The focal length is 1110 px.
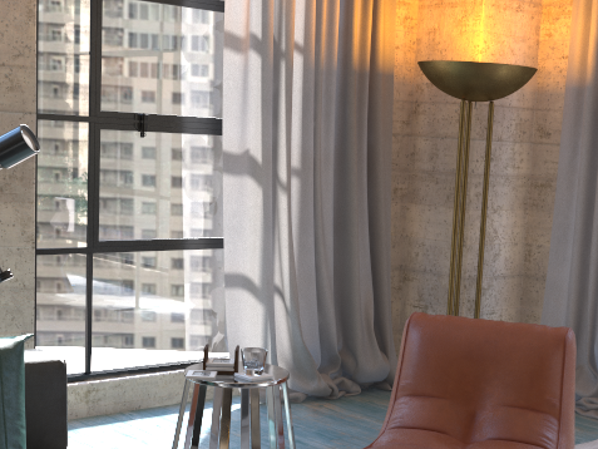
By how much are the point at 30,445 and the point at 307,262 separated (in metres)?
2.61

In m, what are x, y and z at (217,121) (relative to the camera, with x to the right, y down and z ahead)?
(-0.42, -0.53, 5.91)

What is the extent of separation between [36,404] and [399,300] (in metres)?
3.51

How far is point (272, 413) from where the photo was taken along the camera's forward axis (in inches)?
159

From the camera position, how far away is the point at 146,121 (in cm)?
564

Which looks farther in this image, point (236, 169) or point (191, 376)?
point (236, 169)

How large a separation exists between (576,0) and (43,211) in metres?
3.10

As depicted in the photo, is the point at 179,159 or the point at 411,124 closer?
the point at 179,159

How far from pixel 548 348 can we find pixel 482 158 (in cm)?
242

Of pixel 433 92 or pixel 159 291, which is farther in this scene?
pixel 433 92

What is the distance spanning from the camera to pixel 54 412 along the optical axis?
3.63 m

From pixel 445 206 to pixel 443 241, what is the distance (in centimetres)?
21

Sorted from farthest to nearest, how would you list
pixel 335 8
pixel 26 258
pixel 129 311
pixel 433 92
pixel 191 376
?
pixel 433 92 → pixel 335 8 → pixel 129 311 → pixel 26 258 → pixel 191 376

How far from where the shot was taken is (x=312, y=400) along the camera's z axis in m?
5.99

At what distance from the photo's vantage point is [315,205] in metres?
6.02

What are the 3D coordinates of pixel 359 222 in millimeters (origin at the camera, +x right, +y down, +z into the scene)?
(337, -10, 6218)

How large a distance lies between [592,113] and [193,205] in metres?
2.22

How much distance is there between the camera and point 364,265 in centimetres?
622

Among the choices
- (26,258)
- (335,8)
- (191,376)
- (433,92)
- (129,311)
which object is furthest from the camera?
(433,92)

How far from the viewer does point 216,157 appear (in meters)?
5.94

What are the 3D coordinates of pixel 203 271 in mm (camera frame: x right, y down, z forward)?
(-498, 251, 5951)

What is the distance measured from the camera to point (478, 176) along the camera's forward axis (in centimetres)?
635

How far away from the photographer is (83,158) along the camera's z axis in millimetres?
5460
